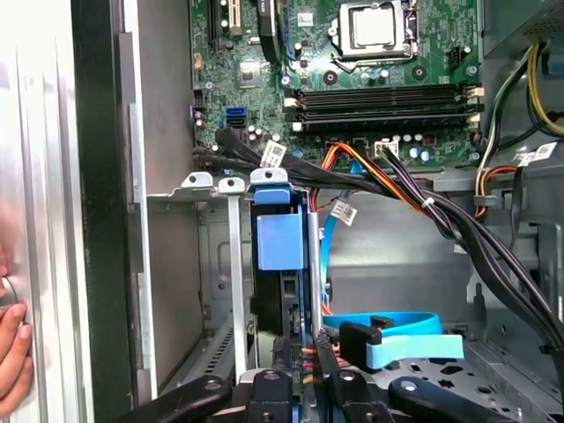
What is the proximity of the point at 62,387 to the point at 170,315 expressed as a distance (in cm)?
20.8

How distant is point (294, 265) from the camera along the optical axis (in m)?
0.16

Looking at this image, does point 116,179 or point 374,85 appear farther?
point 374,85

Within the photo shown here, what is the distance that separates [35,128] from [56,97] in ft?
0.12

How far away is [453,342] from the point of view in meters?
0.12

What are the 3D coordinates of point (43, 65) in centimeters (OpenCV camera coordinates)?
(-22.9, -14.4, 33.1)

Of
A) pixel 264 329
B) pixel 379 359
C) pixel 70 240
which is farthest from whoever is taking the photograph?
pixel 70 240

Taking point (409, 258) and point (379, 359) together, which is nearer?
point (379, 359)

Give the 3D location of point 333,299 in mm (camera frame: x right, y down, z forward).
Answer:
(47, 77, 320)

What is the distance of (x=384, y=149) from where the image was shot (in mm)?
270

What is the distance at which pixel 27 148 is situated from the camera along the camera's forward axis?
334 millimetres

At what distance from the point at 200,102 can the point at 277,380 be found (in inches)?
9.89

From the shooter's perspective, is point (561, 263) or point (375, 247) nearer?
point (561, 263)

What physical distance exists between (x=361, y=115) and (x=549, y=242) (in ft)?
0.60

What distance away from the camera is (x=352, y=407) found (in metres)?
0.09

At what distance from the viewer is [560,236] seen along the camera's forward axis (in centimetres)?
20.5

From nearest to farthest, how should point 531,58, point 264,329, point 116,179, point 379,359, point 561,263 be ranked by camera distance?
point 379,359 < point 116,179 < point 264,329 < point 561,263 < point 531,58

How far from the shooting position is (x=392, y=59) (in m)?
0.29

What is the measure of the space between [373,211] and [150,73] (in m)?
0.21

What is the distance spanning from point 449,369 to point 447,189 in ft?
0.48

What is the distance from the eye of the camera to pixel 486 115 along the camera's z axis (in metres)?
0.30

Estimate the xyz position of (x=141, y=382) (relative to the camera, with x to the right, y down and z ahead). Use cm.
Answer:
(-6.4, 7.7, 15.8)

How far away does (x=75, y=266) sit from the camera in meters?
0.34
